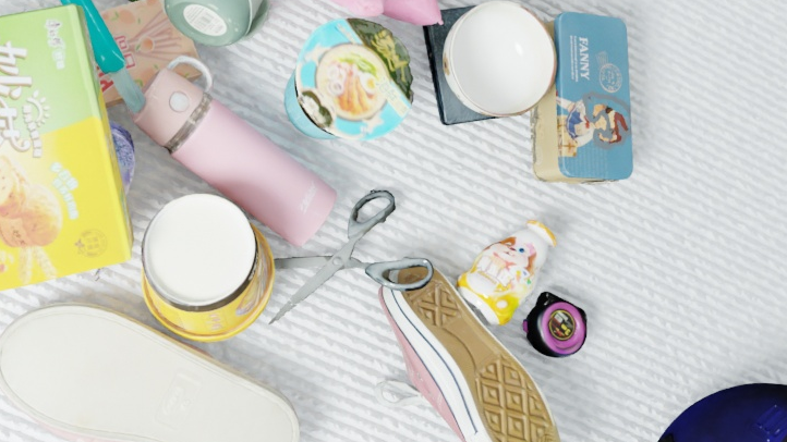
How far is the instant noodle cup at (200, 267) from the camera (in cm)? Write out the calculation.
Edge pixels: (208, 193), (208, 342)
Real size ≈ 12.8 cm
Size in pixels = 342 − 193 = 149 px
Focal length ≈ 1000 px
Distance = focal length × real size ÷ size in pixels = 1000 × 12.8 ÷ 149 = 85.9 cm
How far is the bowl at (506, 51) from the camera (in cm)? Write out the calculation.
Edge pixels: (497, 0), (497, 117)
Real size ≈ 11.6 cm
Size in pixels = 117 − 0 = 117 px
Distance = focal length × real size ÷ size in pixels = 1000 × 11.6 ÷ 117 = 99.1 cm
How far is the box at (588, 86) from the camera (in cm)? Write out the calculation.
Edge pixels: (574, 11), (582, 183)
Real size ≈ 17.6 cm
Size in pixels = √((582 − 574)² + (183 − 11)²) = 172 px
Distance = focal length × real size ÷ size in pixels = 1000 × 17.6 ÷ 172 = 102.3 cm
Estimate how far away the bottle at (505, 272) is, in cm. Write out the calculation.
Edge pixels: (546, 226), (475, 312)
Real size ≈ 10.8 cm
Size in pixels = √((546 − 475)² + (312 − 226)²) = 112 px
Distance = focal length × real size ÷ size in pixels = 1000 × 10.8 ÷ 112 = 96.4 cm
